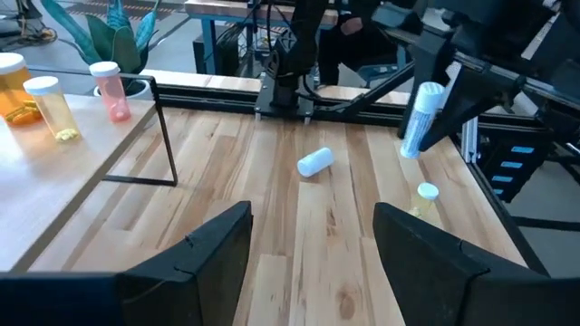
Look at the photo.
How far should I advance the hand so its fingertips are level with the small yellowish vial at (428, 191)?
=> 27.6 centimetres
how far forward must the claw go to be level with the pink bottle
=> 22.6 centimetres
vertical distance from gripper axis to the pink bottle (end-effector frame)?
=> Up 4.6 centimetres
Based on this wrist cam shot, is the pink bottle left of where the TCP is now?
=> Yes
Measure the sideways offset of the small yellowish vial at (428, 191) from the jaws.
=> Right 17.9 centimetres
